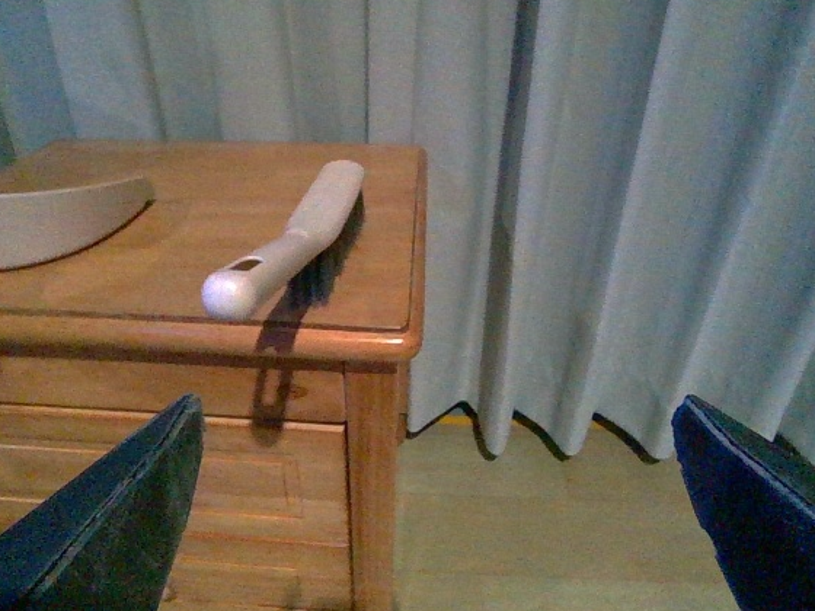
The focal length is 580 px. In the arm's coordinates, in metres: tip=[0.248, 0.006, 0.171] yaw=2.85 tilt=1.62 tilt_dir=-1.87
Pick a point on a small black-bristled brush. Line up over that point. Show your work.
Small black-bristled brush: at (304, 259)
Where the gripper would land: below the image
Error right in the image ≈ -0.059 m
Error up in the image ≈ 0.235 m
Image right, in the arm's axes = (cos(yaw), sin(yaw)) = (cos(2.85), sin(2.85)) = (-0.958, 0.287)
Image up, in the arm's axes = (-sin(yaw), cos(yaw)) = (-0.287, -0.958)
Move = error right × image right + error up × image up = -0.059 × (-0.958, 0.287) + 0.235 × (-0.287, -0.958) = (-0.011, -0.242) m
New position = tip + move = (0.248, 0.006) + (-0.011, -0.242) = (0.237, -0.236) m
Length of the move = √((-0.011)² + (-0.242)²) = 0.242 m
Lined up before the move (within 0.02 m)? 0.242 ≥ 0.02, so no
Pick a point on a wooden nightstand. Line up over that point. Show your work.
Wooden nightstand: at (48, 360)
Where the gripper would land: below the image
Error right in the image ≈ -0.273 m
Error up in the image ≈ 0.287 m
Image right, in the arm's axes = (cos(yaw), sin(yaw)) = (cos(2.85), sin(2.85)) = (-0.958, 0.287)
Image up, in the arm's axes = (-sin(yaw), cos(yaw)) = (-0.287, -0.958)
Move = error right × image right + error up × image up = -0.273 × (-0.958, 0.287) + 0.287 × (-0.287, -0.958) = (0.179, -0.353) m
New position = tip + move = (0.248, 0.006) + (0.179, -0.353) = (0.427, -0.347) m
Length of the move = √(0.179² + (-0.353)²) = 0.396 m
Lined up before the move (within 0.02 m)? 0.396 ≥ 0.02, so no
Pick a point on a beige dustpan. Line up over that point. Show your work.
Beige dustpan: at (45, 226)
Where the gripper would land: below the image
Error right in the image ≈ -0.278 m
Error up in the image ≈ 0.341 m
Image right, in the arm's axes = (cos(yaw), sin(yaw)) = (cos(2.85), sin(2.85)) = (-0.958, 0.287)
Image up, in the arm's axes = (-sin(yaw), cos(yaw)) = (-0.287, -0.958)
Move = error right × image right + error up × image up = -0.278 × (-0.958, 0.287) + 0.341 × (-0.287, -0.958) = (0.168, -0.406) m
New position = tip + move = (0.248, 0.006) + (0.168, -0.406) = (0.416, -0.400) m
Length of the move = √(0.168² + (-0.406)²) = 0.439 m
Lined up before the move (within 0.02 m)? 0.439 ≥ 0.02, so no
